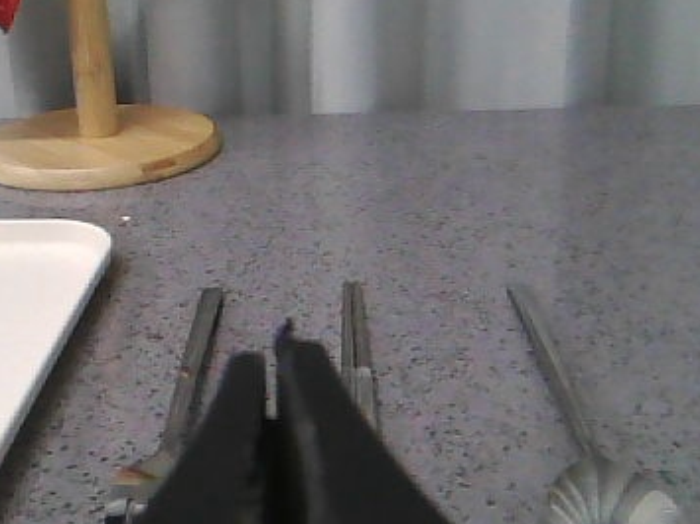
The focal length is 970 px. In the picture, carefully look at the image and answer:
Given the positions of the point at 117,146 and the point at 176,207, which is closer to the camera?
the point at 176,207

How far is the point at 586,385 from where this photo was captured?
351mm

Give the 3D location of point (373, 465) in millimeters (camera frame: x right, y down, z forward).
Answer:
(2, 18, 88)

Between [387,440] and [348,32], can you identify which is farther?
[348,32]

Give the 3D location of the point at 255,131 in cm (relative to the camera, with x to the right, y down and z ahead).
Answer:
(-6.2, -8.6, 63.4)

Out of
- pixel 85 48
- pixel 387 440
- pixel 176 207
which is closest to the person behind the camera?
pixel 387 440

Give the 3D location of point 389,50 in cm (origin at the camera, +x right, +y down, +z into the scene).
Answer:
(2.8, -14.7, 66.7)

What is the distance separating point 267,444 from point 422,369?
0.267 meters

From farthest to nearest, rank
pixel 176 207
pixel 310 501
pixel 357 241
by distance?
pixel 176 207, pixel 357 241, pixel 310 501

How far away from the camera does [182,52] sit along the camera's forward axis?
0.656m

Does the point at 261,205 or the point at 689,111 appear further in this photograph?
the point at 689,111

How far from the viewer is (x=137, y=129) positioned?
597 mm

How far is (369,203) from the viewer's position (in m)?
0.511

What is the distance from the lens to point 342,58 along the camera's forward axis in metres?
0.663

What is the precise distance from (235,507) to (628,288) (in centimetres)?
36.0

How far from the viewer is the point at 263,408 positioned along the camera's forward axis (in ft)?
0.325

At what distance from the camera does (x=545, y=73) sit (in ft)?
2.233

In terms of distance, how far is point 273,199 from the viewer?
514mm

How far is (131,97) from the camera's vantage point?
674mm

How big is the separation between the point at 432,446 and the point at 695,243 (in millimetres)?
209

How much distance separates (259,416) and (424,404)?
0.803ft

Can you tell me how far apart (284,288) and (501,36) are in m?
0.332

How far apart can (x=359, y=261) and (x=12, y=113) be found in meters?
0.348
